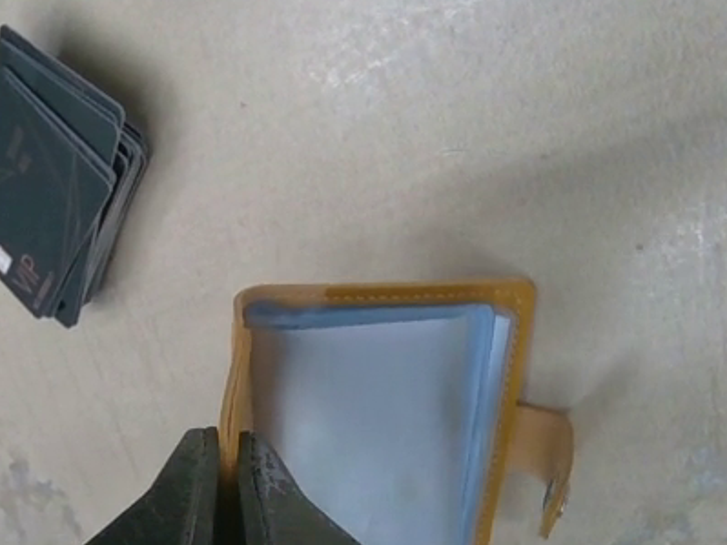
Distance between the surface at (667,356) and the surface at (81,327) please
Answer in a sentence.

I'd say 226 millimeters.

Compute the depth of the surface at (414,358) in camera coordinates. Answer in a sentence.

The depth is 203 millimeters.

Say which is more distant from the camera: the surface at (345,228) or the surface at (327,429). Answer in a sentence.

The surface at (345,228) lies farther out.

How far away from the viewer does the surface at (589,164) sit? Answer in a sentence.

It's roughly 200 millimeters from the lens.

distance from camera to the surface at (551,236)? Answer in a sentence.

It's roughly 212 millimeters from the lens.

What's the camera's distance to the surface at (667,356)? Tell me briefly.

About 213 millimeters from the camera.

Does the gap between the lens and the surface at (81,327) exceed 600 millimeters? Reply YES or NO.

NO

